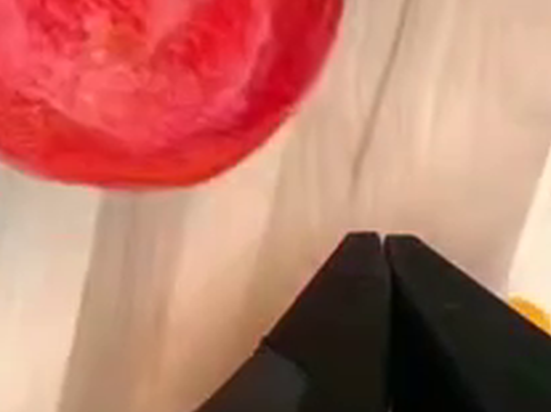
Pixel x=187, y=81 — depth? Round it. Roughly 13 cm.
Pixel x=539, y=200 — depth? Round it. Roughly 28 cm.
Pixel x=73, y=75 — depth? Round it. Roughly 12 cm.
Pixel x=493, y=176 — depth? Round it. Roughly 27 cm.
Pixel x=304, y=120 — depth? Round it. Roughly 23 cm.
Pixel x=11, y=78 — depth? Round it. Roughly 12 cm.
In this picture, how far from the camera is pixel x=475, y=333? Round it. Maybe 8 cm.
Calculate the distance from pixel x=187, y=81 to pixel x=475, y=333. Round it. Roughly 7 cm.
